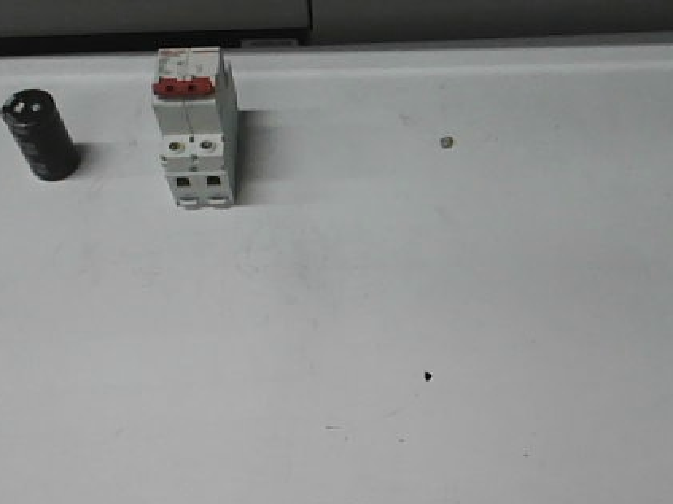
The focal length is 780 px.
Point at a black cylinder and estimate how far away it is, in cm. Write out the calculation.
Location: (32, 118)
Edges: (19, 147), (62, 123)
Size in pixels = √((62 - 19)² + (147 - 123)²) = 49 px
True size ≈ 2.9 cm
Depth = focal length × true size / size in pixels = 780 × 2.9 / 49 = 46.2 cm
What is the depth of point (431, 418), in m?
0.398
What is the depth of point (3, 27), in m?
0.528
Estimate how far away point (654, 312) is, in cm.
42.6
